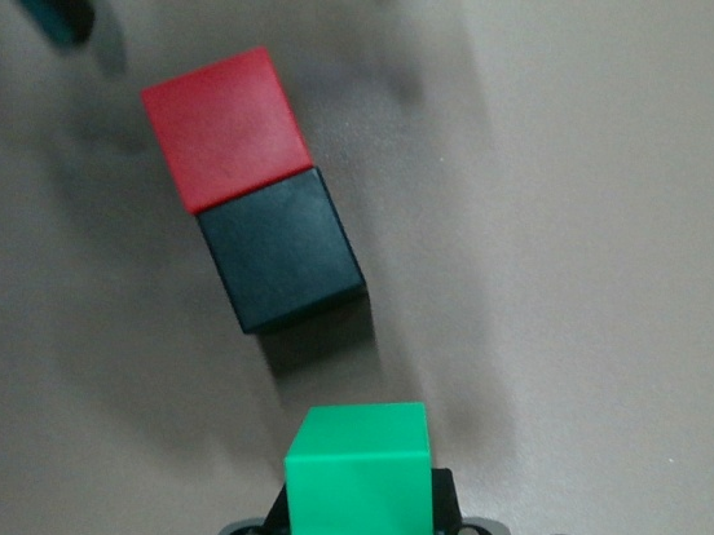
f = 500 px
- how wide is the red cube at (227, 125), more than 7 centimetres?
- No.
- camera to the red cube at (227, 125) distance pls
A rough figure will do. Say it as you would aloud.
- Twelve centimetres.
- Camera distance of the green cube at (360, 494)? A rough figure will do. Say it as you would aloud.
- Eleven centimetres.
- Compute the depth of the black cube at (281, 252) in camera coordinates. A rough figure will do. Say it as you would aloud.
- Twelve centimetres.
